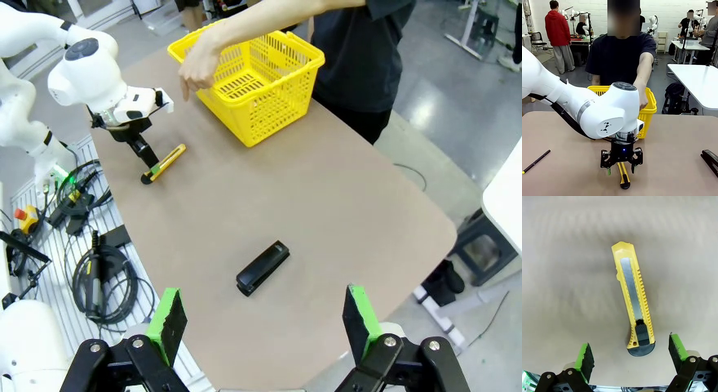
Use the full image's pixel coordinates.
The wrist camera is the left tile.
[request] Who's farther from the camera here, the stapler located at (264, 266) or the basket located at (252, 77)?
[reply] Between the stapler located at (264, 266) and the basket located at (252, 77), the more distant from the lens is the basket.
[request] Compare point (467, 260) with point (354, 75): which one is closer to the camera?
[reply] Comparing point (467, 260) and point (354, 75), the smaller distance from the camera belongs to point (354, 75).
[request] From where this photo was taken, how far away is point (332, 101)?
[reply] Looking through the camera, point (332, 101) is about 0.9 metres away.
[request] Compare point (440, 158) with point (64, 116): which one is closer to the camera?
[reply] In the depth comparison of point (440, 158) and point (64, 116), the closer one is point (440, 158).
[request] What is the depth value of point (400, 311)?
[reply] The distance between the lens and point (400, 311) is 1.3 metres.
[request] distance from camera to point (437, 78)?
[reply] The distance between the lens and point (437, 78) is 2.1 metres.
